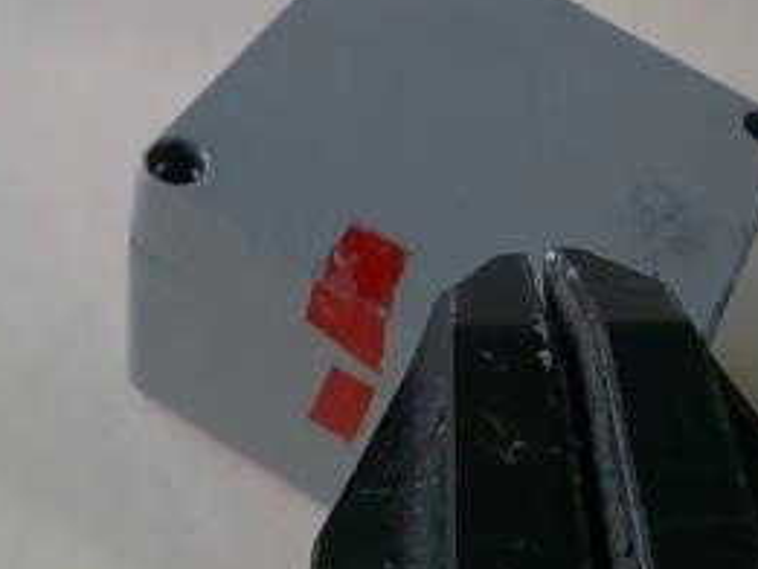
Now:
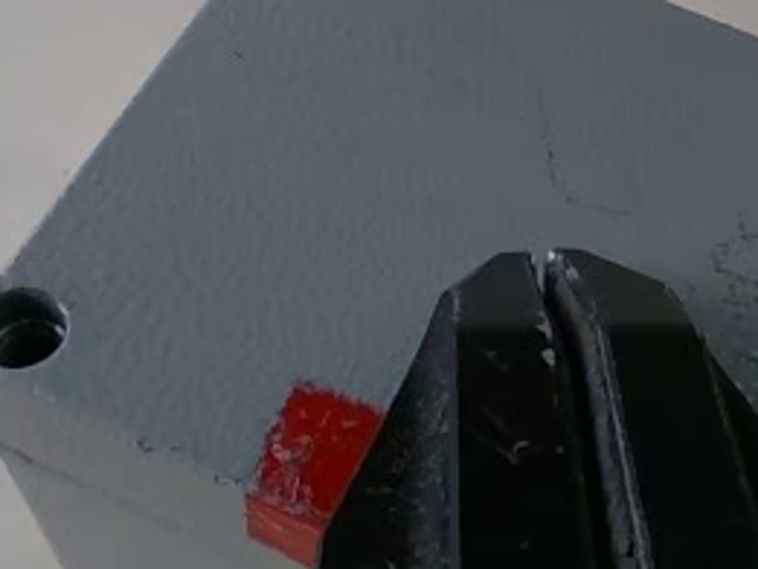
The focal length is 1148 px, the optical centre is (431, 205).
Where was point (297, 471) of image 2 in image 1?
[348, 273]
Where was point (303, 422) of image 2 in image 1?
[354, 246]
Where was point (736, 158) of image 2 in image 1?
[665, 122]
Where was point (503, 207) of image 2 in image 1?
[504, 131]
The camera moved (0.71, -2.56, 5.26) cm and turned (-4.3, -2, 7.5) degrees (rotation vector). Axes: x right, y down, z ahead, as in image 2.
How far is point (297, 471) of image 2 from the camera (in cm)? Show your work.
In image 1: (348, 273)
Lens distortion: small
Corrected for the turn = (348, 273) rotated by (4.3, 2, -7.5) degrees = (392, 195)
Parallax in y = 195 - 471 = -276 px
Pixels from centre = 195 - 205 = -10 px
Depth = (focal length · move down - pixels from centre · move ahead) / parallax = (1148 · (-2.56) - (-10) · 5.26) / (-276) = (-2938.88 - (-52.6)) / (-276) = -2886.28 / (-276) = 10.5 cm
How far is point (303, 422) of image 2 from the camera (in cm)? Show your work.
In image 1: (354, 246)
Lens distortion: small
Corrected for the turn = (354, 246) rotated by (4.3, 2, -7.5) degrees = (394, 167)
Parallax in y = 167 - 422 = -255 px
Pixels from centre = 167 - 205 = -38 px
Depth = (focal length · move down - pixels from centre · move ahead) / parallax = (1148 · (-2.56) - (-38) · 5.26) / (-255) = (-2938.88 - (-199.88)) / (-255) = -2739 / (-255) = 10.7 cm
